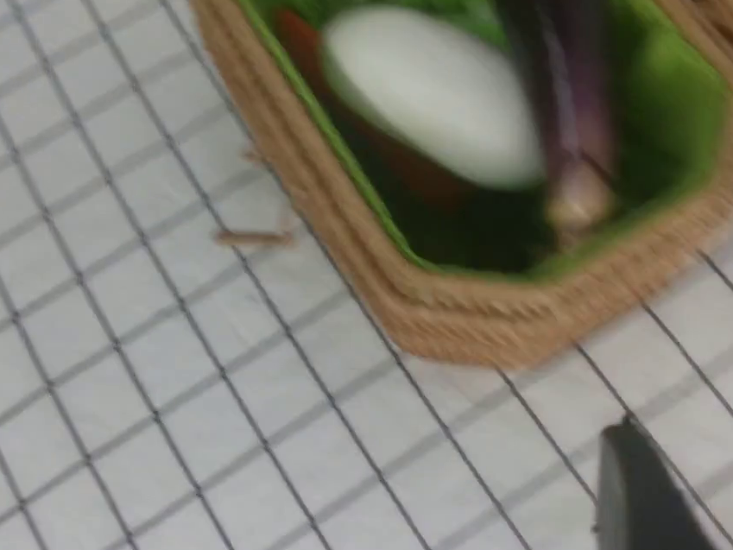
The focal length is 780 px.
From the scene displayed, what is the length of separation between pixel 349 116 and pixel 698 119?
15.6 cm

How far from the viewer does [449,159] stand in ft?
1.16

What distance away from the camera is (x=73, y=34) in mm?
512

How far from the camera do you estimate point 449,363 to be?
1.331 ft

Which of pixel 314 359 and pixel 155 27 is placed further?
pixel 155 27

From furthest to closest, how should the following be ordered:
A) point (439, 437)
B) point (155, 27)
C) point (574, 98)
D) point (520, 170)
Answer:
point (155, 27) → point (439, 437) → point (520, 170) → point (574, 98)

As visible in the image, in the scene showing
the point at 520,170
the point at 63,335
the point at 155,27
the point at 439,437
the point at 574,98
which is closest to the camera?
the point at 574,98

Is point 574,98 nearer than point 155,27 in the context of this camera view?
Yes

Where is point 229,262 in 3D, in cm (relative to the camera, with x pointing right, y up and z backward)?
(-7.7, 0.7, -44.3)

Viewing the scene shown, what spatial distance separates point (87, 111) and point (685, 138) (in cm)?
34.8

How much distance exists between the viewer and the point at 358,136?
1.268 ft

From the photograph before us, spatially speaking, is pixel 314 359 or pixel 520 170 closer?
pixel 520 170

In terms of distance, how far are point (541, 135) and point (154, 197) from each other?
9.66 inches

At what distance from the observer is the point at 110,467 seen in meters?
0.42

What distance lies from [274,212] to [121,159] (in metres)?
0.10

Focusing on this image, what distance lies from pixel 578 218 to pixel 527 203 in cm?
9.4

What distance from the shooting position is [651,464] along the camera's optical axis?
0.298ft

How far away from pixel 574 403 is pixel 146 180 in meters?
0.27

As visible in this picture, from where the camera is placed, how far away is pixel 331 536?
390mm

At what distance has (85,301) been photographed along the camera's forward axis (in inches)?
17.69

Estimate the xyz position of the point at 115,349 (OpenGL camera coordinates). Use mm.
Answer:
(-138, -41, -438)

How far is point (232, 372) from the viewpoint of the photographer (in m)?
0.42

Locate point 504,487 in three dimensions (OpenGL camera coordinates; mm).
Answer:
(68, -105, -384)
